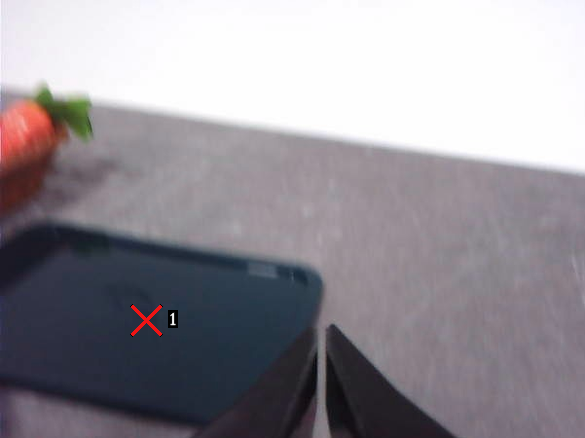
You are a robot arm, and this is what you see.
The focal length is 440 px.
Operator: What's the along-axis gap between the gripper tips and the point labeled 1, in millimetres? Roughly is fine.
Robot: approx. 163 millimetres
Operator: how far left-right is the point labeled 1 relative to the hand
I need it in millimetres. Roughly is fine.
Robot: 122 millimetres left
